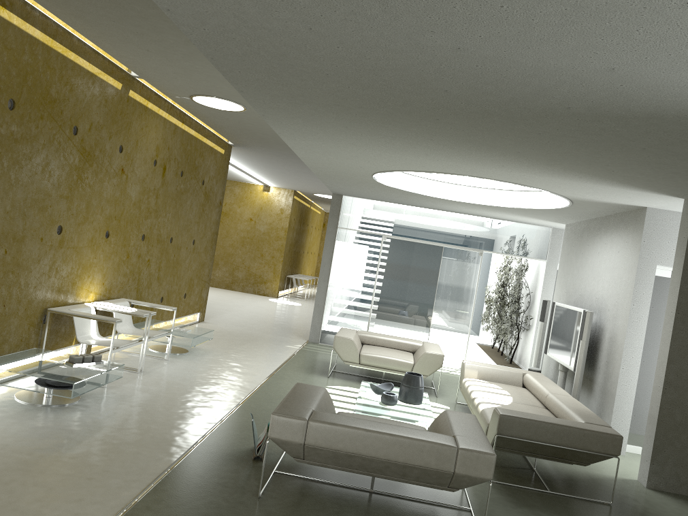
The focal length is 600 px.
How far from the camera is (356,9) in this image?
2.54 m

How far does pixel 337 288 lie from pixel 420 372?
3227mm

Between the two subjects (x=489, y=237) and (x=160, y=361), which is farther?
(x=489, y=237)

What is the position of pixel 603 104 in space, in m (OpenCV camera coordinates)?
(1.41, -0.83, 3.26)

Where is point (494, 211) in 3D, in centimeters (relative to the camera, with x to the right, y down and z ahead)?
(236, -73, 946)

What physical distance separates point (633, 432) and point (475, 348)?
6.56 meters

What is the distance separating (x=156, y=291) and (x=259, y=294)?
9.46 metres

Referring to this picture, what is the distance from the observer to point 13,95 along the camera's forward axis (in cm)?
501

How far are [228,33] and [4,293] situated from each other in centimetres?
357

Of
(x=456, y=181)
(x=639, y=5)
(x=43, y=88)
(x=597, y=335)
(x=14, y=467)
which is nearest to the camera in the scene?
(x=639, y=5)

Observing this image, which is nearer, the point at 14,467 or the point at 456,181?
the point at 14,467

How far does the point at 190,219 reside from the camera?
9.68m

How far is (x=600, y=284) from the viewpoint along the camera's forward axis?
7606 millimetres

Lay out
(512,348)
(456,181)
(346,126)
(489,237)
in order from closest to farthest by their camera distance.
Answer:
(346,126), (456,181), (489,237), (512,348)

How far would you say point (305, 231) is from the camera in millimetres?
21513

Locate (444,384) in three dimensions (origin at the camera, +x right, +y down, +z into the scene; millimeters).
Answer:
(1478, 1866, 8915)

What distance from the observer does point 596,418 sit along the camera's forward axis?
212 inches

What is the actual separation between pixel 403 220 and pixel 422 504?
6874 millimetres

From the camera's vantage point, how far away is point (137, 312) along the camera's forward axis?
663cm

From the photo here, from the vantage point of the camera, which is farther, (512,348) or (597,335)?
(512,348)

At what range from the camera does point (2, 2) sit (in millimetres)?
4708

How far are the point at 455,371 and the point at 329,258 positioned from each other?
9.65ft

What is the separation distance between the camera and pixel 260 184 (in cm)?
1819
